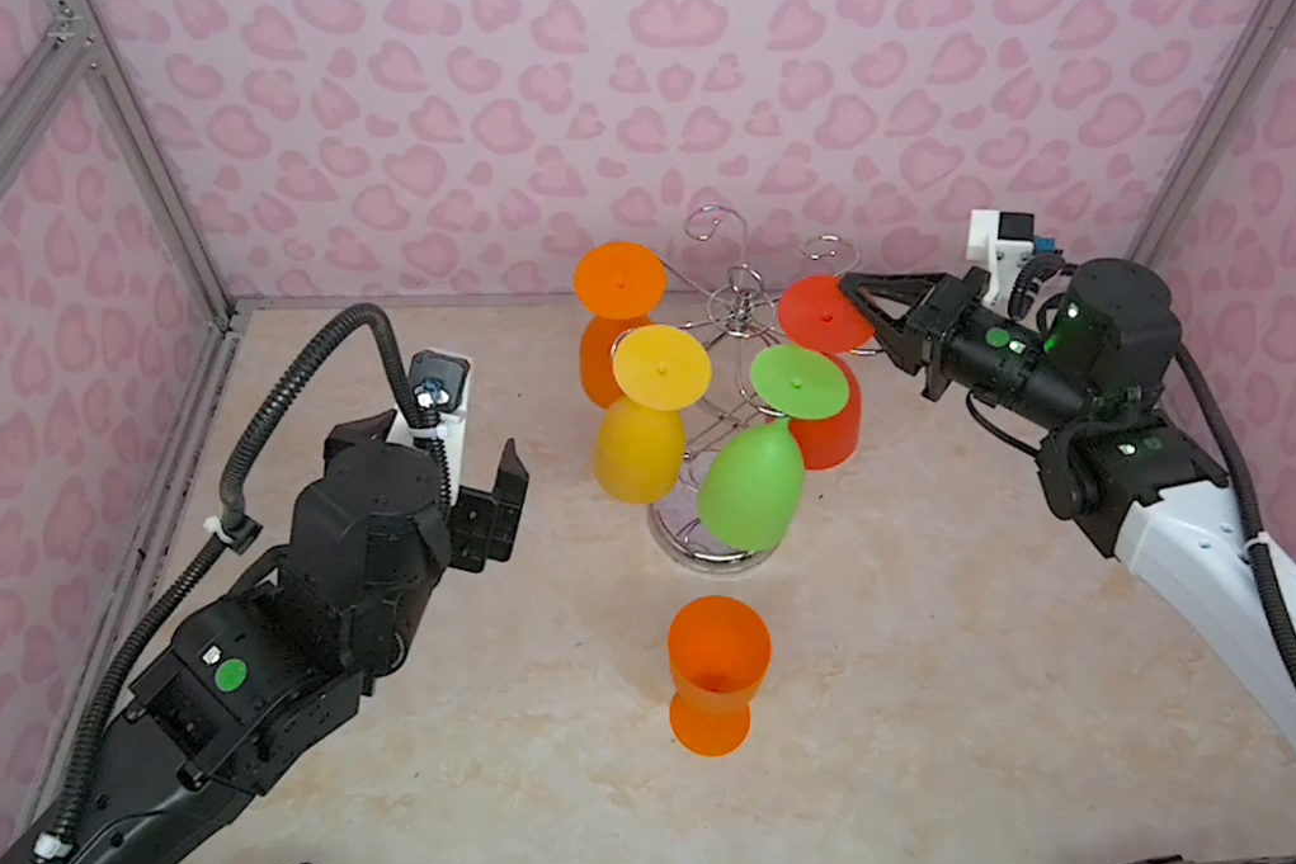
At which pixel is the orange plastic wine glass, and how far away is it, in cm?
(720, 657), 75.7 cm
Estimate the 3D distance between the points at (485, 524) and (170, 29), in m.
0.70
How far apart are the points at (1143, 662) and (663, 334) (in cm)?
59.5
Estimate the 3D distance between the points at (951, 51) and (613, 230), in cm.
43.0
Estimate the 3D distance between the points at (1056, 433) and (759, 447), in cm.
21.9
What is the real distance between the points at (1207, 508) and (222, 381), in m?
1.05
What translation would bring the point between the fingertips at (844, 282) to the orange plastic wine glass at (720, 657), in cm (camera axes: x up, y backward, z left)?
-29.7, -2.2, 9.4
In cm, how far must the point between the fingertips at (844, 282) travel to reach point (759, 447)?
14.4
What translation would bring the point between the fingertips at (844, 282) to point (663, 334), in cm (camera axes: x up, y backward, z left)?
-4.1, 0.6, 14.1
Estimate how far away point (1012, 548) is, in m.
1.00
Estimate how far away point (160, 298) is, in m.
1.14
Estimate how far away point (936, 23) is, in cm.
98.6
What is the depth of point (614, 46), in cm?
99.9
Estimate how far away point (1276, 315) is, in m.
1.01
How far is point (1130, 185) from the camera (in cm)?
114.1
